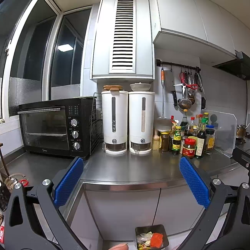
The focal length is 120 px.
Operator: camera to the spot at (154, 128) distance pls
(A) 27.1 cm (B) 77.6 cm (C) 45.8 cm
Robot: B
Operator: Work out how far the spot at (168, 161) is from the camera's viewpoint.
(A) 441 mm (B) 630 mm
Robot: B
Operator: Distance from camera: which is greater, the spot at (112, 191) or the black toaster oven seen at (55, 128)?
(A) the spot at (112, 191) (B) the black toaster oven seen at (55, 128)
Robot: B
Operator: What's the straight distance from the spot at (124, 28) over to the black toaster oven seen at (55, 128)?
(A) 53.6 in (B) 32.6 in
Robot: B
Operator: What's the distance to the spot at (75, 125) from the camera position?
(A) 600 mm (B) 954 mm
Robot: A
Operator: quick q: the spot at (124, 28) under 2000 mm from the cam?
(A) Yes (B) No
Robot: A
